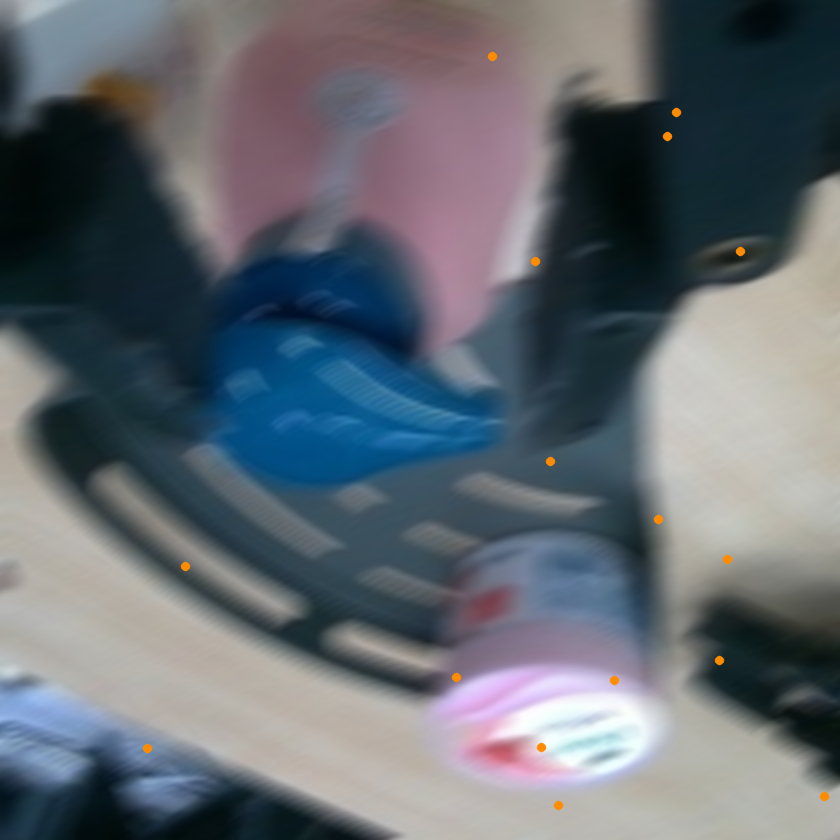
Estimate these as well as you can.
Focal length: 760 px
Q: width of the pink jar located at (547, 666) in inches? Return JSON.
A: {"value_in": 3.4}
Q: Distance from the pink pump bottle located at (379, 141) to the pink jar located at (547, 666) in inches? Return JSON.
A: {"value_in": 8.3}
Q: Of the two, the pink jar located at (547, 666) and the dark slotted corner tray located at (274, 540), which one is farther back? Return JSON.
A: {"value": "dark slotted corner tray"}
